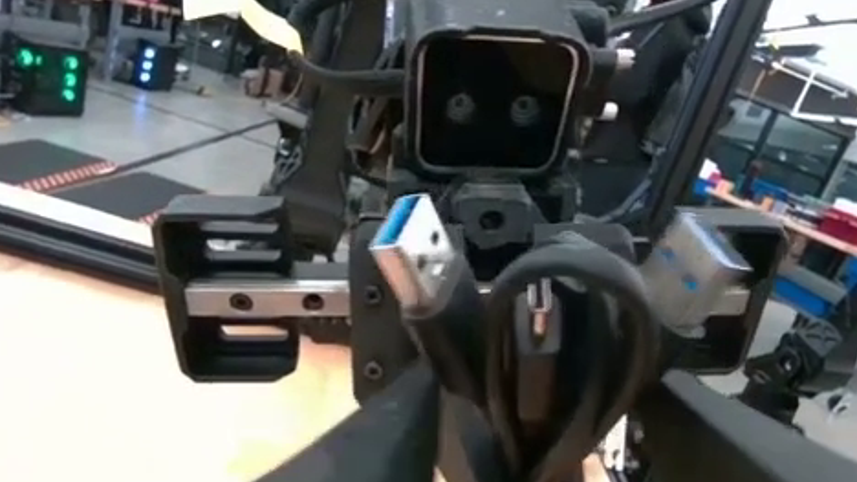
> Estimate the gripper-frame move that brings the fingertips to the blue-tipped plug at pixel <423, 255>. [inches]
Left by 0.7 inches, up by 1.2 inches and back by 0.4 inches.
